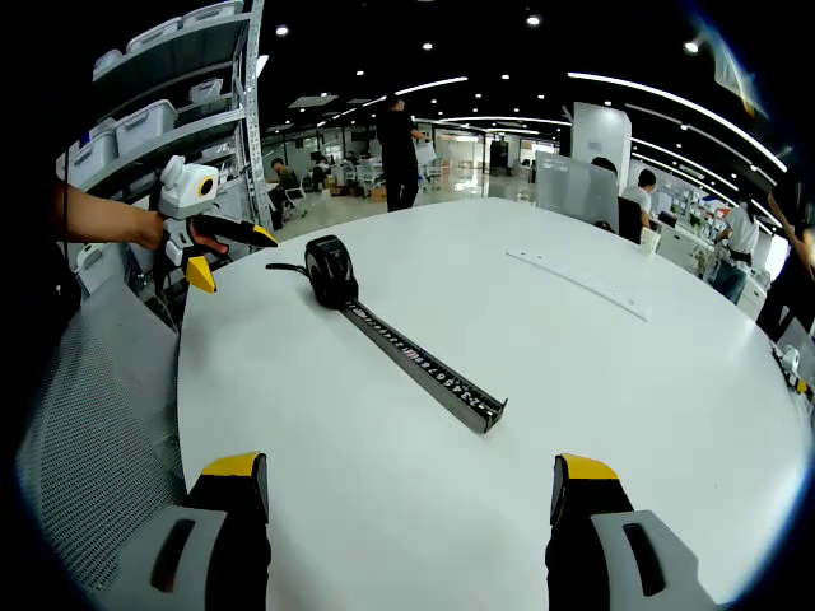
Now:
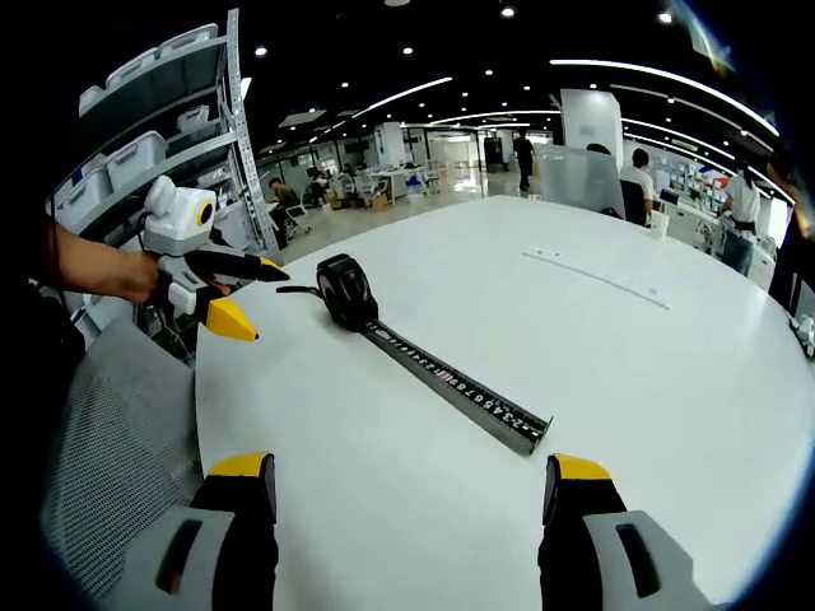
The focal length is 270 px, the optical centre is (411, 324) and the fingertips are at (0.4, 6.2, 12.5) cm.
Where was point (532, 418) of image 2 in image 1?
[488, 398]
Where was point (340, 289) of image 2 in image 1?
[325, 268]
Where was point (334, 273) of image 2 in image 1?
[321, 251]
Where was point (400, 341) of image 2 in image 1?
[375, 320]
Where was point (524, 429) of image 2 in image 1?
[479, 408]
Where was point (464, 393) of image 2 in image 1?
[427, 371]
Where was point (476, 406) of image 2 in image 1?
[438, 384]
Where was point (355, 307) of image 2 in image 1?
[337, 285]
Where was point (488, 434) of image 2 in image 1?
[447, 412]
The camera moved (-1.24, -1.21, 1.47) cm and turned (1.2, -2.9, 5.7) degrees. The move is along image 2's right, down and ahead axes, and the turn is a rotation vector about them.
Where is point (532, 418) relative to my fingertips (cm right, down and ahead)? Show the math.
In image 1: (488, 398)
Lens distortion: too large to triangulate
Depth ≈ 17.6 cm
Right of the camera ≈ 8.9 cm
Down from the camera ≈ 6.9 cm
Offset = (right, down, depth) - fingertips = (8.9, 6.9, 17.6) - (0.4, 6.2, 12.5) = (8.5, 0.7, 5.1) cm
Would closing now pinch that exact spot? no
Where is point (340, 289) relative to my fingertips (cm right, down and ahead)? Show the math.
In image 1: (325, 268)
Lens distortion: small
Corrected for the turn = (325, 268) rotated by (-1.2, 2.9, -5.7) degrees = (335, 283)
Parallax in y = 283 - 289 = -6 px, too small to triangulate
Depth ≈ 30.6 cm
Right of the camera ≈ -8.2 cm
Down from the camera ≈ -4.1 cm
Offset = (right, down, depth) - fingertips = (-8.2, -4.1, 30.6) - (0.4, 6.2, 12.5) = (-8.6, -10.3, 18.1) cm
Would closing now pinch that exact spot? no
